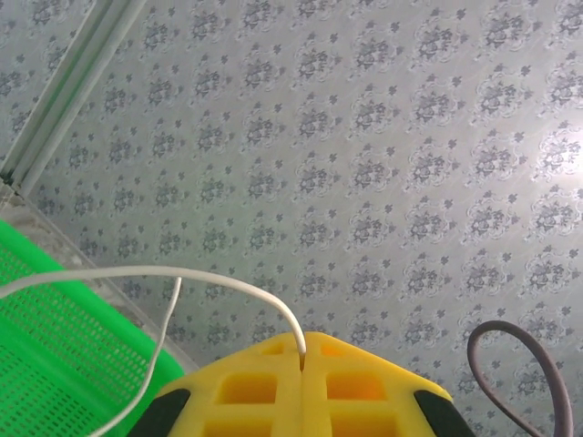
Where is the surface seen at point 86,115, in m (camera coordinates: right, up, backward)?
(-0.372, 0.184, -0.627)

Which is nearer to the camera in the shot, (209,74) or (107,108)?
(209,74)

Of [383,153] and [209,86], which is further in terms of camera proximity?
[209,86]

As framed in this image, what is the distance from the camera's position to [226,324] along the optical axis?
0.638m

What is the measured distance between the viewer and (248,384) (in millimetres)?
72

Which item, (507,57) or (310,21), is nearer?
(507,57)

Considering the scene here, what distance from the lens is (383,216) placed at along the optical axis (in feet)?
1.809

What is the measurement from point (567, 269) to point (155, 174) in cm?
66.3

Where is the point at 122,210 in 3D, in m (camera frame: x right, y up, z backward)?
(-0.315, 0.015, -0.646)

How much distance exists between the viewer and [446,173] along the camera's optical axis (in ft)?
1.711

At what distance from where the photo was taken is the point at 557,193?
1.623 ft

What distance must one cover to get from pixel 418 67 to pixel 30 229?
655mm

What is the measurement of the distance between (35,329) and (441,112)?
603 millimetres

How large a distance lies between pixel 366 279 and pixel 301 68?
34.4 centimetres

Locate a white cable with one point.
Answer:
(239,286)

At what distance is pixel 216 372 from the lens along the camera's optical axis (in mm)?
69

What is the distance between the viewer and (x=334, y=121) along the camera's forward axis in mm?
542

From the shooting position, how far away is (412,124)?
1.704 ft
